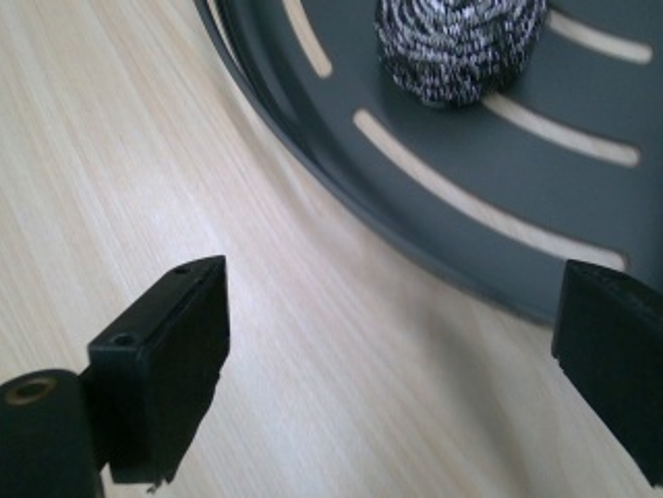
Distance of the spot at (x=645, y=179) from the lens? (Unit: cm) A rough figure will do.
16 centimeters

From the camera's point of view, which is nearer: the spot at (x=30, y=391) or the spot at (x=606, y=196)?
the spot at (x=30, y=391)

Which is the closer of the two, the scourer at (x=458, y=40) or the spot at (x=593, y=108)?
the scourer at (x=458, y=40)

